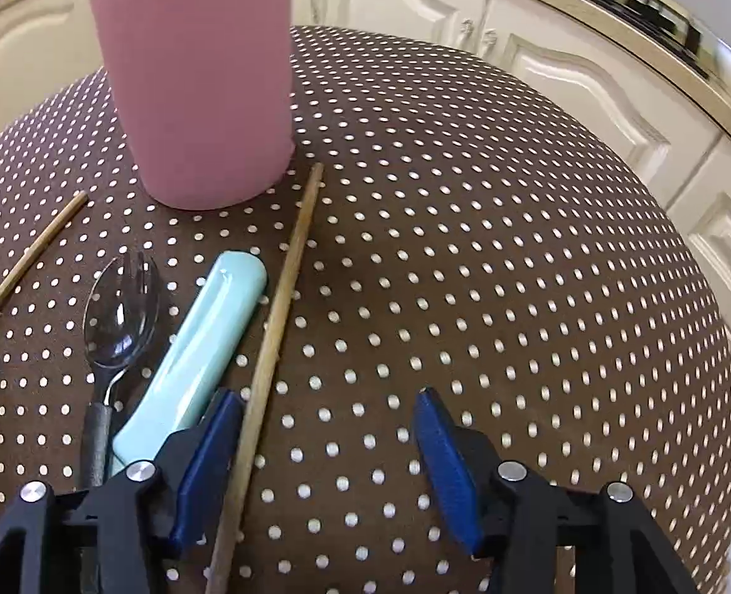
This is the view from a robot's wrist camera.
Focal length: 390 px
point column 63, row 569 depth estimate: 4.5 centimetres
camera-to-point column 495, row 361 distance: 14.0 centimetres
distance camera to point column 347, row 368: 13.1 centimetres
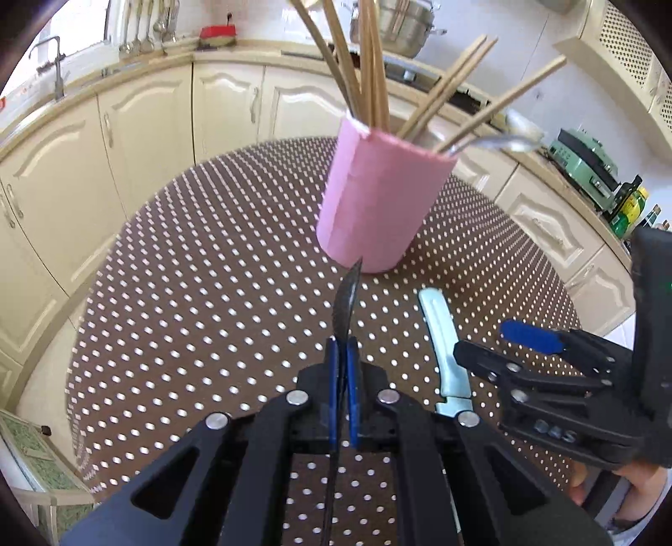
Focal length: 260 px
point column 549, row 258 depth estimate: 63.1 centimetres
camera-to-point column 313, row 325 distance: 17.1 centimetres
distance camera to point column 444, row 381: 16.1 centimetres
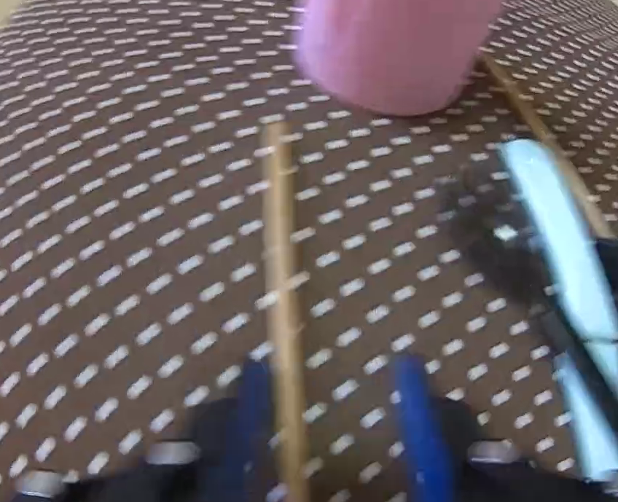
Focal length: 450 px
point column 362, row 61 depth estimate: 15.0 centimetres
camera-to-point column 550, row 69 distance: 21.6 centimetres
distance camera to point column 263, row 172: 15.9 centimetres
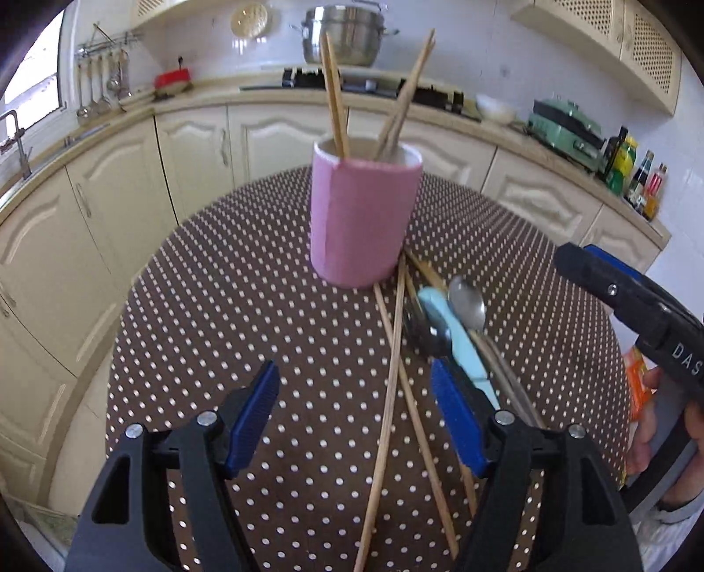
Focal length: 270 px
point column 463, row 197 depth estimate: 38.7 centimetres
camera-to-point column 300, row 185 distance: 34.8 centimetres
distance camera to point column 509, row 398: 17.3 centimetres
